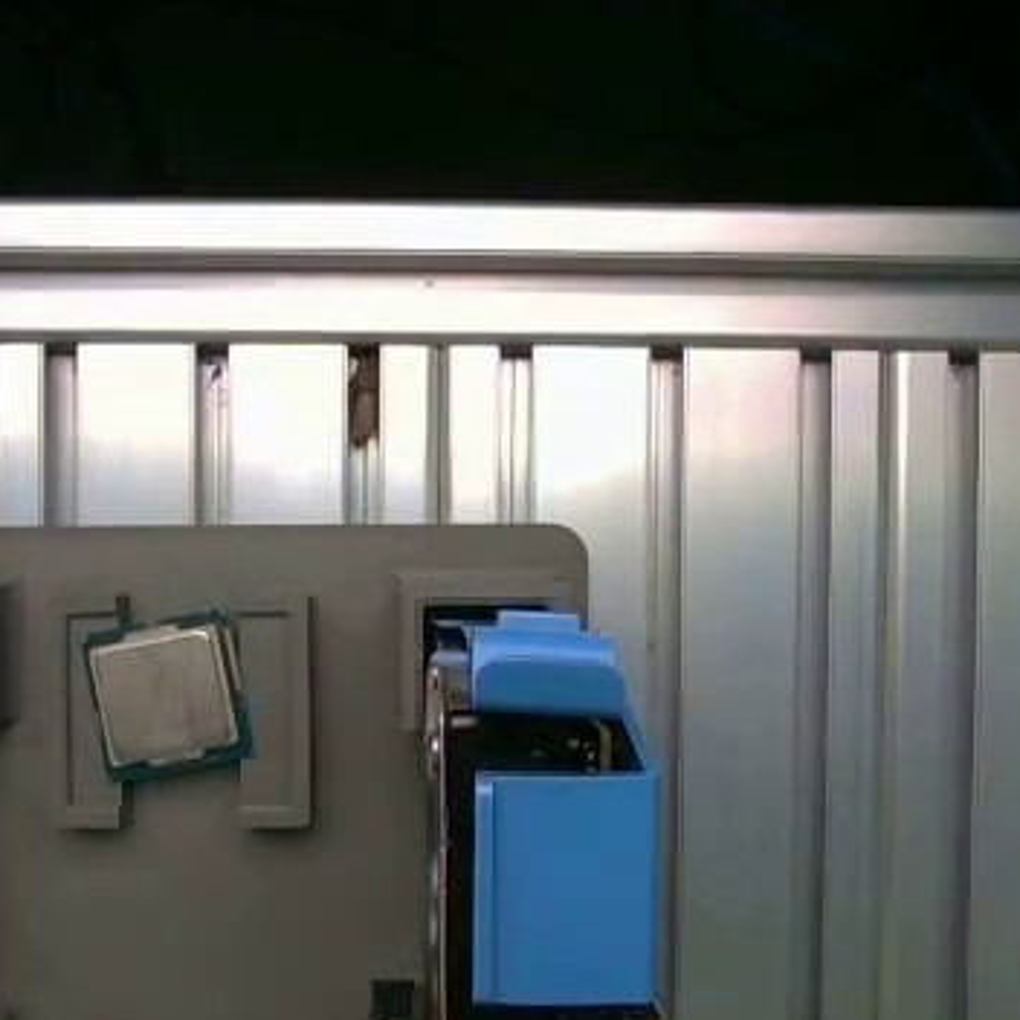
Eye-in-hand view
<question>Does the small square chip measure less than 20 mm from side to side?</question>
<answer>no</answer>
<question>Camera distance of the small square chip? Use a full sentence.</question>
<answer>From the viewpoint of this photo, the small square chip is 282 mm away.</answer>
